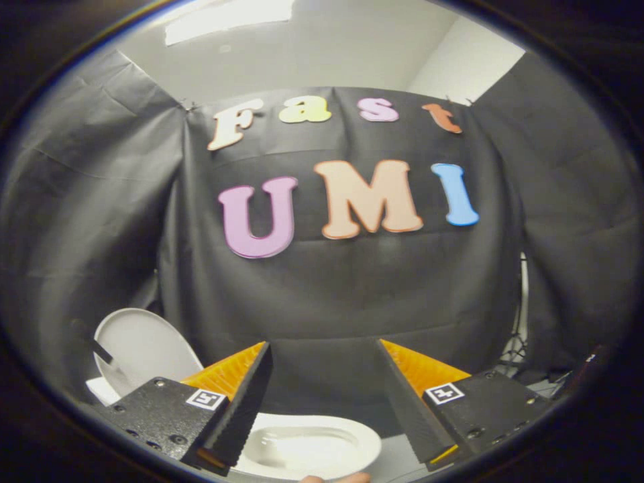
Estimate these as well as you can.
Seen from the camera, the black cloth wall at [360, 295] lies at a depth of 59 centimetres.
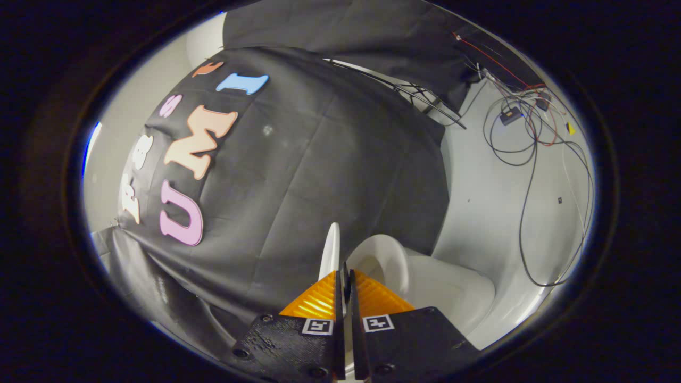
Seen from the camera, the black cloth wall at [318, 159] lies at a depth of 55 centimetres.
